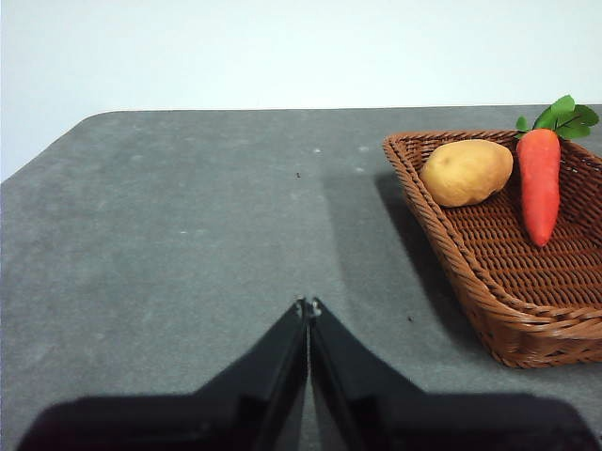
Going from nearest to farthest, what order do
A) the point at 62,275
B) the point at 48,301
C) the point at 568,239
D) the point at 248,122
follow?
1. the point at 48,301
2. the point at 62,275
3. the point at 568,239
4. the point at 248,122

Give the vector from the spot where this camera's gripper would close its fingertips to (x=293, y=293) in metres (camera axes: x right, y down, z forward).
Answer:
(-0.011, 0.025, 0.194)

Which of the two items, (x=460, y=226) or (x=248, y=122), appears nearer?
(x=460, y=226)

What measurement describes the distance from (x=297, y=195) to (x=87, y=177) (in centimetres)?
24.9

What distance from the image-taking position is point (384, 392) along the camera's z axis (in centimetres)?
7.8

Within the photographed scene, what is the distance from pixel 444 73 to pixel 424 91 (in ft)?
0.136

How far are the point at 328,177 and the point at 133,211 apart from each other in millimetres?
217

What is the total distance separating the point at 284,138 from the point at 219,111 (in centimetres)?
17.3

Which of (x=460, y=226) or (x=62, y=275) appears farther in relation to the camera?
(x=460, y=226)

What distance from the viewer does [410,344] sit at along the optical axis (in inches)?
11.19

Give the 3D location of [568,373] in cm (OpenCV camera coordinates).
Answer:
(16.0, 9.1, 26.4)

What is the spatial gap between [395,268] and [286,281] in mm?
92

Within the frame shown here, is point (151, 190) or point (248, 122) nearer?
point (151, 190)

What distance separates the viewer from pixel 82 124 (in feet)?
2.213

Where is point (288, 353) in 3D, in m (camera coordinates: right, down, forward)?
(-0.004, 0.028, 0.094)

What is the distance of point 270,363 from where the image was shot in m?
0.090

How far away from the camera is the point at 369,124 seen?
2.214ft

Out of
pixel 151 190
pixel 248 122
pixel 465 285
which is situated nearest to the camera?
pixel 465 285

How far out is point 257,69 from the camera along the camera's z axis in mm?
701

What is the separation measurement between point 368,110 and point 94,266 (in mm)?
525

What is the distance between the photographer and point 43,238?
390mm

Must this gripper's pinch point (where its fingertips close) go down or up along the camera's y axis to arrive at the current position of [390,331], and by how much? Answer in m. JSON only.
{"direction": "down", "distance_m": 0.045}

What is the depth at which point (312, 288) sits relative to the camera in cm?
33.1

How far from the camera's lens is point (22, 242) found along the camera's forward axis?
1.255ft

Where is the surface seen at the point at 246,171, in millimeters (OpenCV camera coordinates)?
(-74, -66, 517)

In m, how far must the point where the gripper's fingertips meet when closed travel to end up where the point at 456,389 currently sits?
0.166

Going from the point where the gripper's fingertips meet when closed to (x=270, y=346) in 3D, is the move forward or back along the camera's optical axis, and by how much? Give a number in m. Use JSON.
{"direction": "back", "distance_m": 0.035}
